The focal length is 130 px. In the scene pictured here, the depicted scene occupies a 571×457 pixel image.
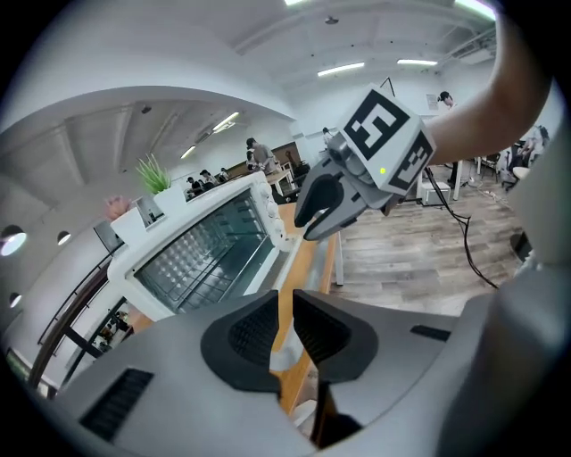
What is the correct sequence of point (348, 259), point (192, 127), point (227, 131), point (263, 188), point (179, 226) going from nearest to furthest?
1. point (179, 226)
2. point (263, 188)
3. point (348, 259)
4. point (192, 127)
5. point (227, 131)

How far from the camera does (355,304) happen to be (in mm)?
70

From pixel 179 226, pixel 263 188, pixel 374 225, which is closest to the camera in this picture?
pixel 179 226

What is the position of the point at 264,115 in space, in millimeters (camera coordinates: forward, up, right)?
(4163, 4159, -747)

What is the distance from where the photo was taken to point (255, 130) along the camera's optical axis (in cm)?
450.3

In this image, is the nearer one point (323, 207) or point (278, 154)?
point (323, 207)

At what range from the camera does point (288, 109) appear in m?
3.627

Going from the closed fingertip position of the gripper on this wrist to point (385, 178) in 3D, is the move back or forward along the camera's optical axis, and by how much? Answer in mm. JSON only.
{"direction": "back", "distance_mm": 20}

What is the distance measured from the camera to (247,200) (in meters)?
0.375

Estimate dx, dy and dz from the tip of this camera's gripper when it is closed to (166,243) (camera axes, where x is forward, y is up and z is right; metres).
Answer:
(0.054, 0.028, -0.186)

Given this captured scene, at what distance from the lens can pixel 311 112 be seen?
389.3cm

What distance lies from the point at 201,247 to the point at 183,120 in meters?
4.921

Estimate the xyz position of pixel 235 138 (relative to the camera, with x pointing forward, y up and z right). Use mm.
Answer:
(4636, 3512, -1971)

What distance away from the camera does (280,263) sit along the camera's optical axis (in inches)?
15.95

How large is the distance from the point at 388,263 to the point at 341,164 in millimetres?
1316

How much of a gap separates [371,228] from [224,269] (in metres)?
1.660

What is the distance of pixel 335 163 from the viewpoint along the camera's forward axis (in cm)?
16.1

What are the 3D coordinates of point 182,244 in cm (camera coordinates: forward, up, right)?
(38.6, -5.9, -34.2)

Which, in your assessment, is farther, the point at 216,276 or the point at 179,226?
the point at 216,276

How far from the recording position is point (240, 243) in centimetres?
50.8

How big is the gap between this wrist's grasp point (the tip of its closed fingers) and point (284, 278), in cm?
26.7

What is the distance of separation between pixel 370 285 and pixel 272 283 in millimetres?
1008

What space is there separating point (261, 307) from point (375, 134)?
6.23 inches

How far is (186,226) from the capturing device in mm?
195

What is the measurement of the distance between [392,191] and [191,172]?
22.530ft

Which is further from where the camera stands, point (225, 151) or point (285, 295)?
point (225, 151)

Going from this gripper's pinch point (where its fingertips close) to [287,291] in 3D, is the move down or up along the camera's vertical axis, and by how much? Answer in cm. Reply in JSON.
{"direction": "down", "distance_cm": 11.2}
